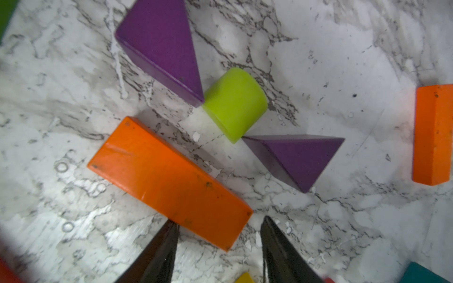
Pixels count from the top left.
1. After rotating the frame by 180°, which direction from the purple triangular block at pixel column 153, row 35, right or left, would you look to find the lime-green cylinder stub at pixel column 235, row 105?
Left
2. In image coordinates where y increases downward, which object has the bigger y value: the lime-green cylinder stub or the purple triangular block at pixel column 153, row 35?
The lime-green cylinder stub
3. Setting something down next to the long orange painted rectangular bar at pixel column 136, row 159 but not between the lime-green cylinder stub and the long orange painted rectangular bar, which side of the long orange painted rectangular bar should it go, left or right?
Left
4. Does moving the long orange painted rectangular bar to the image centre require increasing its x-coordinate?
Yes
